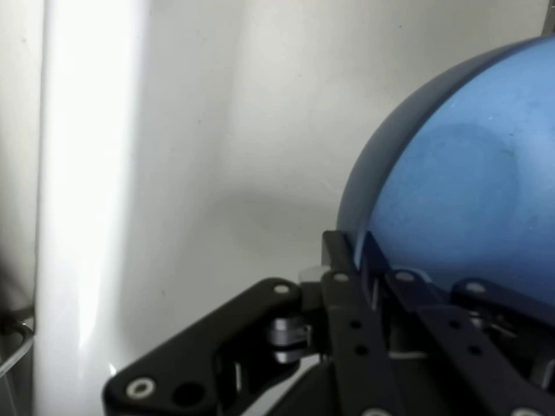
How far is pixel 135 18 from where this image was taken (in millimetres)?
196

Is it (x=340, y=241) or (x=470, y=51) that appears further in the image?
(x=470, y=51)

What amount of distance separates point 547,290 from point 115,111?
0.223 meters

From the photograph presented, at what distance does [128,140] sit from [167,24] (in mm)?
65

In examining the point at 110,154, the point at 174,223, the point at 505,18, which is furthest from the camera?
the point at 505,18

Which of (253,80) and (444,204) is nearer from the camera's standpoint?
(444,204)

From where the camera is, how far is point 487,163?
0.198m

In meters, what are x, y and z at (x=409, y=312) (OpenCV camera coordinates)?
(0.033, 0.026, 0.107)

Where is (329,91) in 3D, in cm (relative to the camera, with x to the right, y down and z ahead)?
(4.7, -10.5, 38.2)

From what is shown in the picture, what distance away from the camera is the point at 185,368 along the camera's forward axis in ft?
0.292

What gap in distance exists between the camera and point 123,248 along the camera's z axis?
9.34 inches

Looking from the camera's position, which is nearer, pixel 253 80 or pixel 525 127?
pixel 525 127

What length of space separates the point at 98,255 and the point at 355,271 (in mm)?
156

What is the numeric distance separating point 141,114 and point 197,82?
0.083 meters

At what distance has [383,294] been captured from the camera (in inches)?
5.01

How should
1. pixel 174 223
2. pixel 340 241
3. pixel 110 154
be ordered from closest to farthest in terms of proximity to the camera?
1. pixel 340 241
2. pixel 110 154
3. pixel 174 223

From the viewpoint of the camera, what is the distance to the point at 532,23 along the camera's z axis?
0.360 metres

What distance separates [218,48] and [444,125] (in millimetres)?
197

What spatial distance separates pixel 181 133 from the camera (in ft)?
0.938

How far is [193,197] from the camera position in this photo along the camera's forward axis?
354mm

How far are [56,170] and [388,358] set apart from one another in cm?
19.4

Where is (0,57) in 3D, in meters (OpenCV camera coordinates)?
(-0.135, -0.074, 0.206)

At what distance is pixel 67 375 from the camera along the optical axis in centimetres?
24.8
